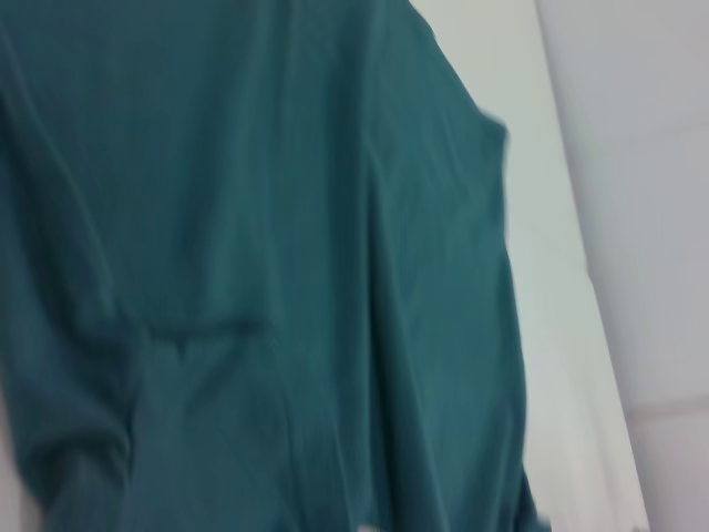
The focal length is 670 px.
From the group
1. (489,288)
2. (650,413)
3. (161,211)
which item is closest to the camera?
(161,211)

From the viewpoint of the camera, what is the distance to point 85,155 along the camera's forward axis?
0.248 metres

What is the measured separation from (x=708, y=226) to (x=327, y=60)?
0.651m

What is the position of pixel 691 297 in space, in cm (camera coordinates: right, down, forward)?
(43.7, 3.5, 86.5)

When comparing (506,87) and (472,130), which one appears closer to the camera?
(472,130)

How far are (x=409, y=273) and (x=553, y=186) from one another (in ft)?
1.646

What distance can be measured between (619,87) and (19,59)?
908mm

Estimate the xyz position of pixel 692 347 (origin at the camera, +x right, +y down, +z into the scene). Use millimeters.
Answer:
(433, 97, 854)

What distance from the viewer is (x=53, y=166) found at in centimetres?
23.3

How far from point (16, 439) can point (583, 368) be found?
66.6 centimetres

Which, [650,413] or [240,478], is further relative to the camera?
[650,413]

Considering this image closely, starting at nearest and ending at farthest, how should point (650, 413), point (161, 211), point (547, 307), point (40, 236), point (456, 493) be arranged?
point (40, 236), point (161, 211), point (456, 493), point (547, 307), point (650, 413)

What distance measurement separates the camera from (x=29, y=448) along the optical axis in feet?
0.657

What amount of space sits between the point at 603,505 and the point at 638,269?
35.6 cm

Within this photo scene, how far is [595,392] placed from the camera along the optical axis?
771 millimetres

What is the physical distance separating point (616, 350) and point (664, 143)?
28.8 cm

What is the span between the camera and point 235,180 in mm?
314

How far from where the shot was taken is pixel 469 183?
1.931ft

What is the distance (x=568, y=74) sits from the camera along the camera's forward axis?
1.019 m

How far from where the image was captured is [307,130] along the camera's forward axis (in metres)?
0.390

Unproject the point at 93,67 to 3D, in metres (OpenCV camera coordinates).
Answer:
(-0.099, -0.079, 0.265)

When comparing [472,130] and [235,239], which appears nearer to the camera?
[235,239]

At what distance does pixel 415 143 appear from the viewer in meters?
0.516
